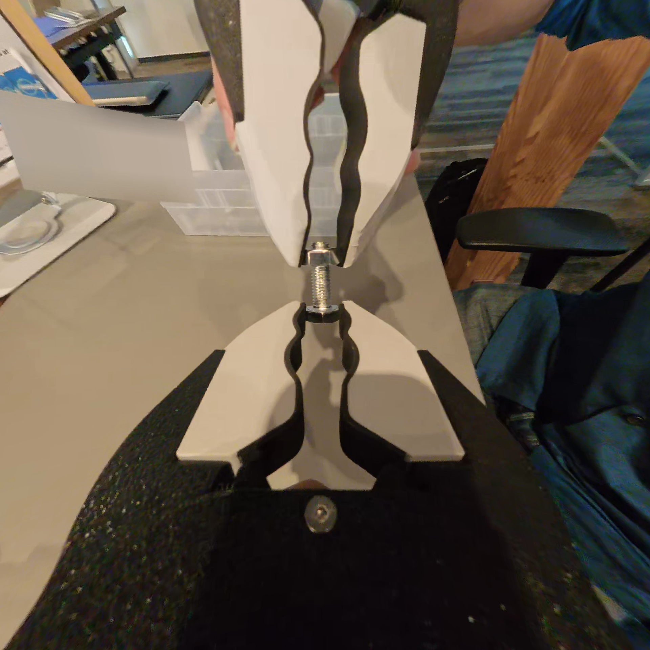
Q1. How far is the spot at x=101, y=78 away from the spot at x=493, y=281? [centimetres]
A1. ~358 cm.

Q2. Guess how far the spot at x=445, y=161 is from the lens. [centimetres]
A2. ~194 cm.

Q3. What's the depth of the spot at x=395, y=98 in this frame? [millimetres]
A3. ~102 mm.

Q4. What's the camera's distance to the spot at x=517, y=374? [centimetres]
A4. ~39 cm.

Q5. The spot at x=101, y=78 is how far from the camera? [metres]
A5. ~2.41 m.

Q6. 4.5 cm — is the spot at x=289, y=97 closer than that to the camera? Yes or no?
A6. No.

